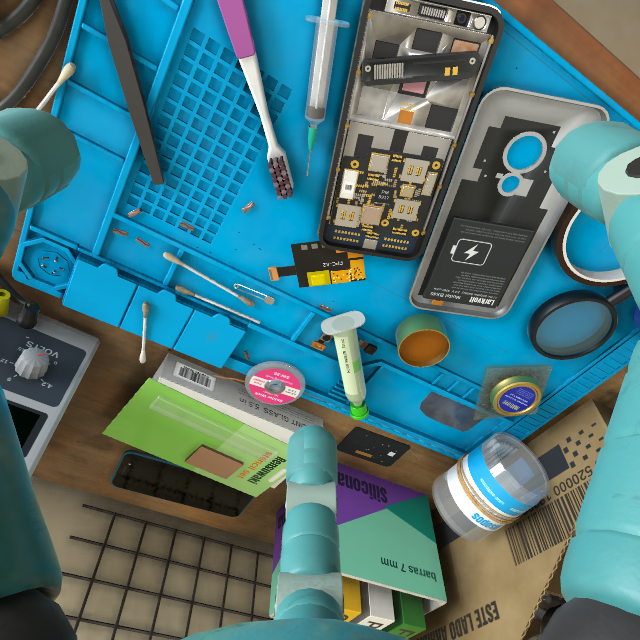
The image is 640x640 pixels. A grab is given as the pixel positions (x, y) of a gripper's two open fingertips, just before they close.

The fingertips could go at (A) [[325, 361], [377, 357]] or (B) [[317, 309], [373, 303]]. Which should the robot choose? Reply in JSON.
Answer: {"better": "A", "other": "slips"}

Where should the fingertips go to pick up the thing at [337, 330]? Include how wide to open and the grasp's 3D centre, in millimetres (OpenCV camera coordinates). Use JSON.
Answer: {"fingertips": [[327, 367], [376, 361]], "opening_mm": 39, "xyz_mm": [26, 36, 396]}

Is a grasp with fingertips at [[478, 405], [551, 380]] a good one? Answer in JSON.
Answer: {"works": true}

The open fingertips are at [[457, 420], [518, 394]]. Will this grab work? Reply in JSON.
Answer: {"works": false, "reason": "finger_hits_object"}

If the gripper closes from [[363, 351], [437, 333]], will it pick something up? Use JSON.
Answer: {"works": false, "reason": "blocked"}

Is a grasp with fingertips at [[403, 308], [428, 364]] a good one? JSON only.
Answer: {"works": true}

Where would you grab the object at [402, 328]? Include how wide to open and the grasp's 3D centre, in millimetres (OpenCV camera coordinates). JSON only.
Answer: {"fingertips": [[382, 345], [460, 327]], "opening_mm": 61, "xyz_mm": [78, 13, 378]}

